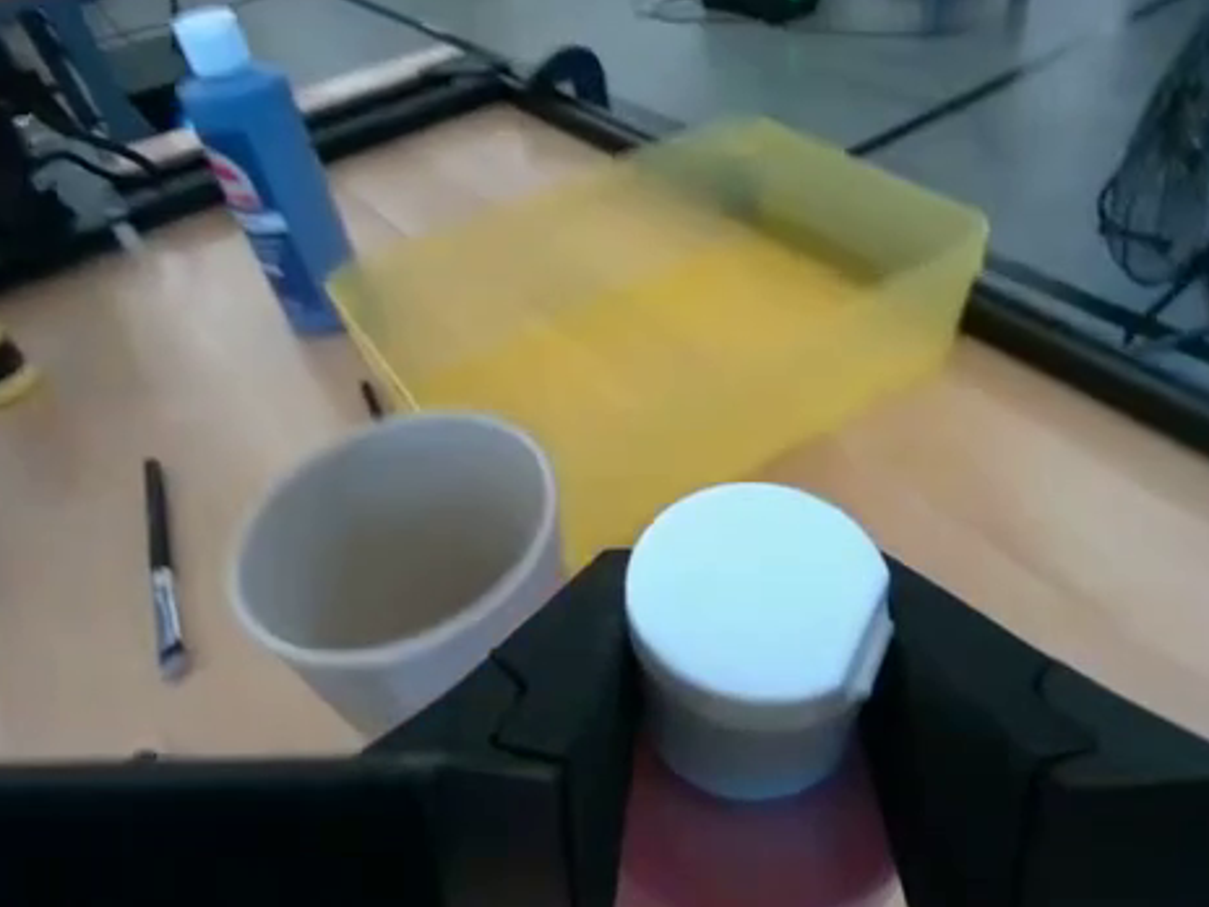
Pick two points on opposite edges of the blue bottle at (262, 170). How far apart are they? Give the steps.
True span ≈ 4.7 cm
Edge pixels: (223, 189), (311, 148)
Apparent span = √((311 − 223)² + (189 − 148)²) = 97 px
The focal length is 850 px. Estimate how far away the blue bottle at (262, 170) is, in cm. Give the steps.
Depth = focal length × true span / apparent span = 850 × 4.7 / 97 = 41.2 cm
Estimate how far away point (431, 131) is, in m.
0.686
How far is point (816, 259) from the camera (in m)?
0.473
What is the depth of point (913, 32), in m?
3.141
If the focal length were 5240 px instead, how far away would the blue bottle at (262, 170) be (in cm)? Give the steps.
Depth = focal length × true span / apparent span = 5240 × 4.7 / 97 = 253.9 cm
